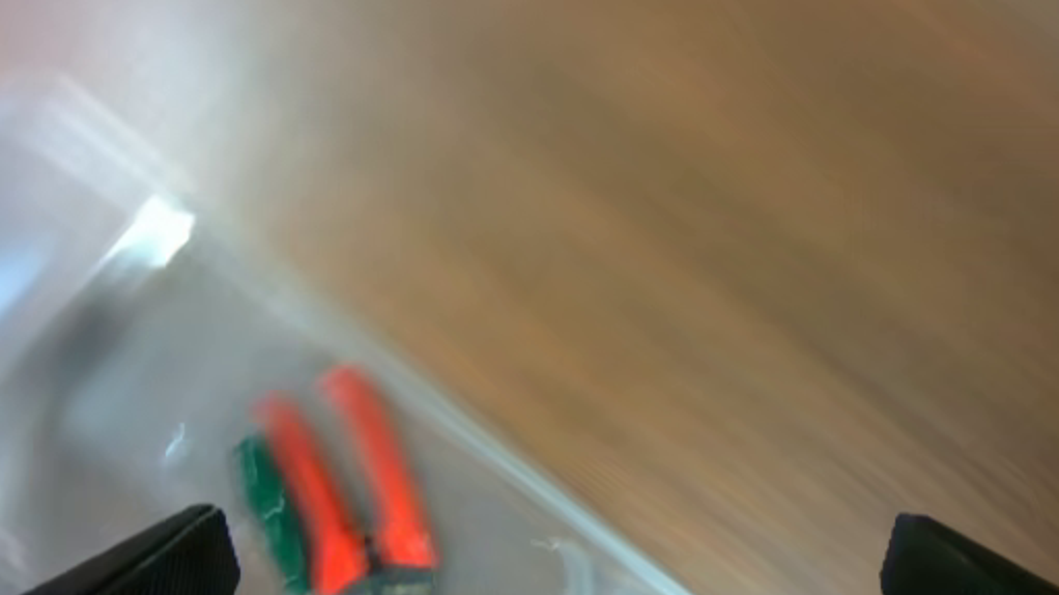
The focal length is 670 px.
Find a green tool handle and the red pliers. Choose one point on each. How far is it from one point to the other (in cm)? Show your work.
Green tool handle: at (262, 477), depth: about 29.7 cm
Red pliers: at (371, 569), depth: about 30.1 cm
Offset in the image plane: about 6.4 cm
Depth offset = 30.1 - 29.7 = 0.4 cm
Total distance = sqrt(offset in the image plane^2 + depth offset^2) = sqrt(6.4^2 + 0.4^2) = 6.4 cm
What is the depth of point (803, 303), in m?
0.350
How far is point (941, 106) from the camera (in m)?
0.376
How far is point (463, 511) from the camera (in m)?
0.311
